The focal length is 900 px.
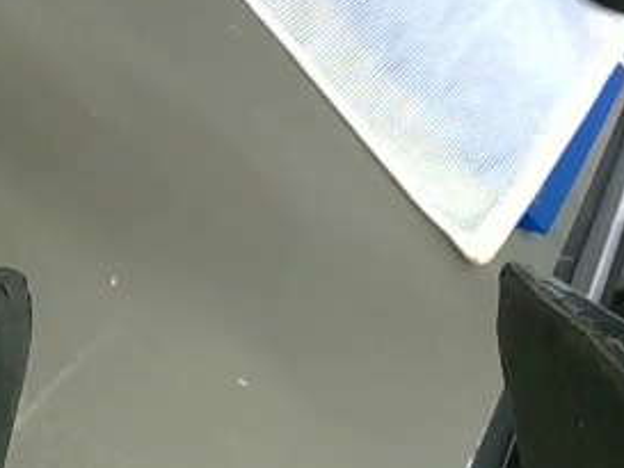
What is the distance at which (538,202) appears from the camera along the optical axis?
568 millimetres

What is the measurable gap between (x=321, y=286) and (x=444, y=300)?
3.43 inches

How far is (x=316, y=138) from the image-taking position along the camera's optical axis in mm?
478

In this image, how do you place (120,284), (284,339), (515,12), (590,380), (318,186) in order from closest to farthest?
(590,380), (120,284), (284,339), (318,186), (515,12)

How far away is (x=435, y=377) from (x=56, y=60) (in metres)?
0.246

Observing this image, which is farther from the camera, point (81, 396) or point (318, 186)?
point (318, 186)

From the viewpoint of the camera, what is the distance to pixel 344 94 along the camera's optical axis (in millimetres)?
502

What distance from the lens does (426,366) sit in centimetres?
46.8

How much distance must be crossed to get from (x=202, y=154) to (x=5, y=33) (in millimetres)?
106

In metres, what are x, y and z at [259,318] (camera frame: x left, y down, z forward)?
(0.025, 0.038, 0.412)

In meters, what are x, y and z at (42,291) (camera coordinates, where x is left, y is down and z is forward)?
(0.107, 0.022, 0.349)

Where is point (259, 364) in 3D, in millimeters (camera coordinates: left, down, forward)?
(24, 58, 403)

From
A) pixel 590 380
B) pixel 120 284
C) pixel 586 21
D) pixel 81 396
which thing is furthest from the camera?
pixel 586 21

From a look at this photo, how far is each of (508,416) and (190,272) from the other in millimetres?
207

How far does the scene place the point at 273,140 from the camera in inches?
18.02

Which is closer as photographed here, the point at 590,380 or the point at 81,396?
the point at 590,380

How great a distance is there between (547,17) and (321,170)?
0.290 metres

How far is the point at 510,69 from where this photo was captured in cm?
61.0

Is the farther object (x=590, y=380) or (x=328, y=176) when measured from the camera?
(x=328, y=176)

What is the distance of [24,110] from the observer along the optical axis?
0.372 metres

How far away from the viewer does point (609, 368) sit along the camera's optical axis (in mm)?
103

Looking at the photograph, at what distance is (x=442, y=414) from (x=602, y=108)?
307mm

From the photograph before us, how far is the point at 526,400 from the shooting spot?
135 mm
